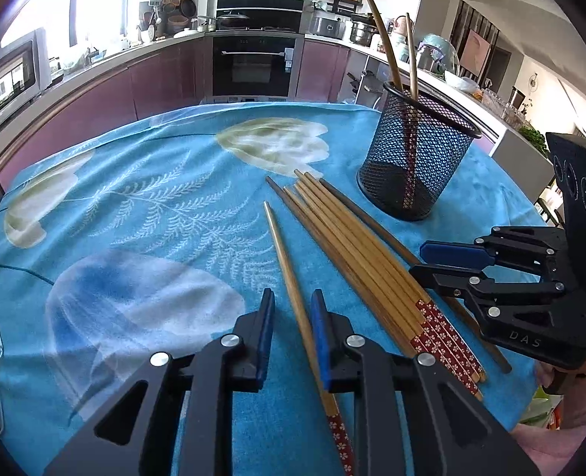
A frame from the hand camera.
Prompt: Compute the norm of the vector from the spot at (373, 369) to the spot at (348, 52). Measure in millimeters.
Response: It's about 2280mm.

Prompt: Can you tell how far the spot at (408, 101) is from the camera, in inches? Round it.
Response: Around 5in.

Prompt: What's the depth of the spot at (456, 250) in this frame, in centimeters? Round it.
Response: 14cm from the camera.

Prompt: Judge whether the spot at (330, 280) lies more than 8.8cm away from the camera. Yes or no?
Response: Yes.

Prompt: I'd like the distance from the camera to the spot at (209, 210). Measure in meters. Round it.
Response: That's 0.17m.

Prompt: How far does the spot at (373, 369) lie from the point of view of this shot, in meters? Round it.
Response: Estimated at 0.06m.

